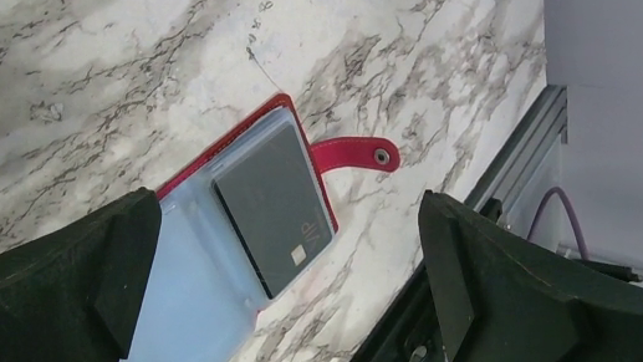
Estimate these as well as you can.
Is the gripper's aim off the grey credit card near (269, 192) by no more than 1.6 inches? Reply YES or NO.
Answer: NO
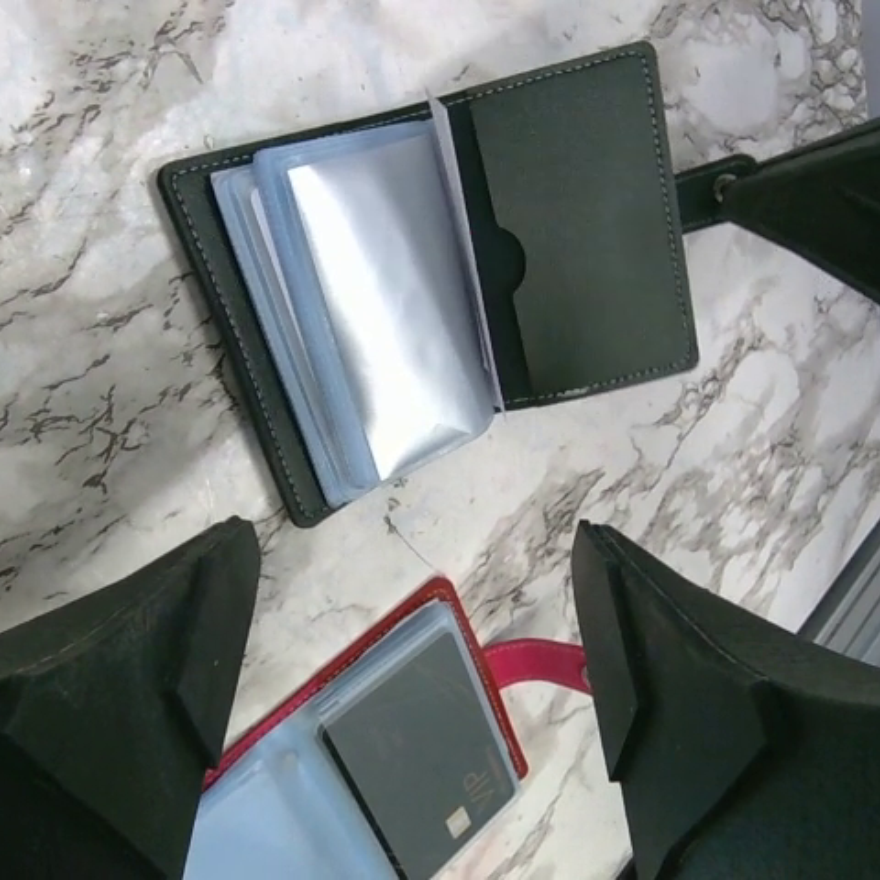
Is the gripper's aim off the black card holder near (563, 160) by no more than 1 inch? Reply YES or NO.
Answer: NO
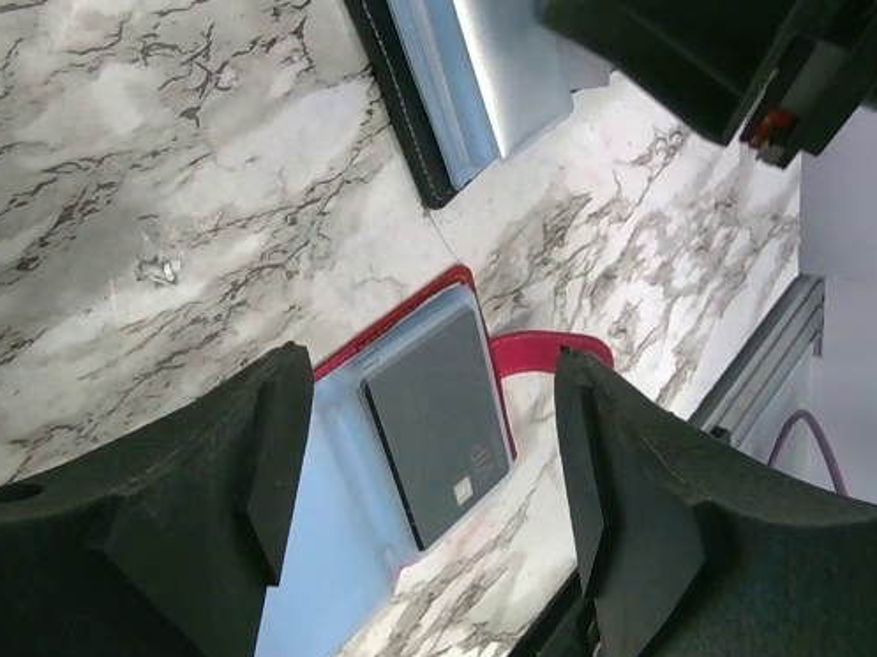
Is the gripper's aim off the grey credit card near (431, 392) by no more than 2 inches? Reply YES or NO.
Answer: NO
